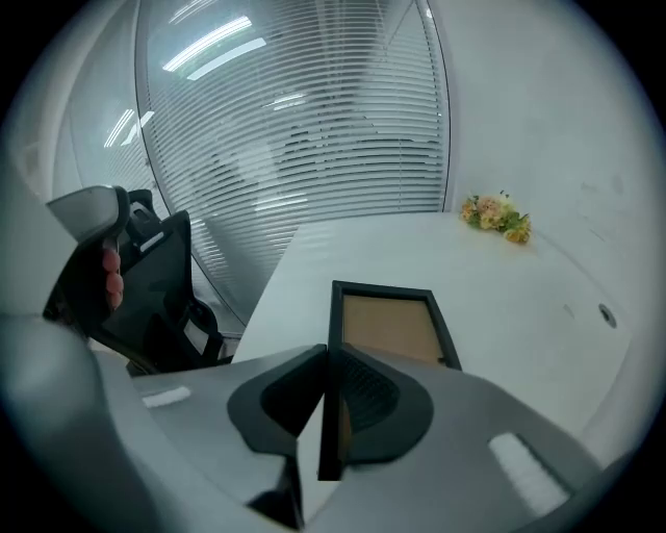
Q: Can you tell how far pixel x=450, y=321 is from the camera in mm? Return JSON.
A: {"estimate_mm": 168}
Q: Please tell me the depth of pixel x=269, y=147 as seen from the camera. (Unit: mm) Return JSON.
A: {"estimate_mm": 403}
Q: If you stretched a string from pixel x=306, y=170 straight to pixel x=430, y=257, how long would it be in mm? Return JSON.
A: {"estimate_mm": 429}
Q: Okay, pixel x=449, y=292 versus pixel x=257, y=141: which one's closer to the camera? Return JSON.
A: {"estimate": "pixel x=449, y=292"}
Q: Can you measure pixel x=269, y=147 to pixel x=257, y=141 in mm? Return JSON.
A: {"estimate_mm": 45}
Q: which is deeper pixel x=306, y=170 or pixel x=430, y=257
Return JSON.
A: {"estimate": "pixel x=306, y=170"}
